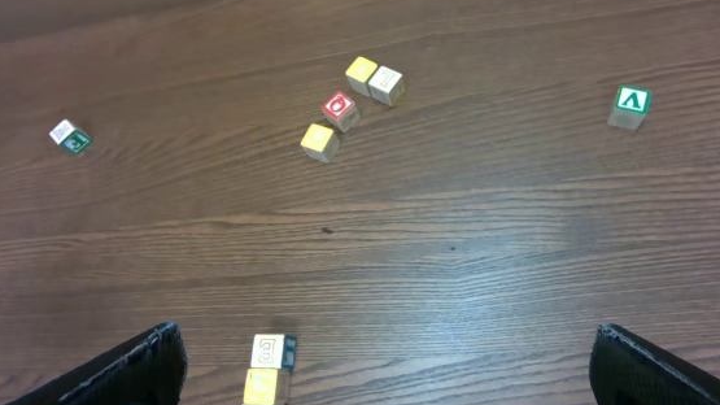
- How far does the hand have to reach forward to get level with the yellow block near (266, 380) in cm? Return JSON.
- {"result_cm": 20.2}
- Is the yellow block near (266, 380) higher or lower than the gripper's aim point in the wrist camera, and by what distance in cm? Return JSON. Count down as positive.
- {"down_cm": 24.3}
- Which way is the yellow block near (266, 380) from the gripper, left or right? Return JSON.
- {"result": "left"}
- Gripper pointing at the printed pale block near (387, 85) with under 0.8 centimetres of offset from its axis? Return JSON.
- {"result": false}
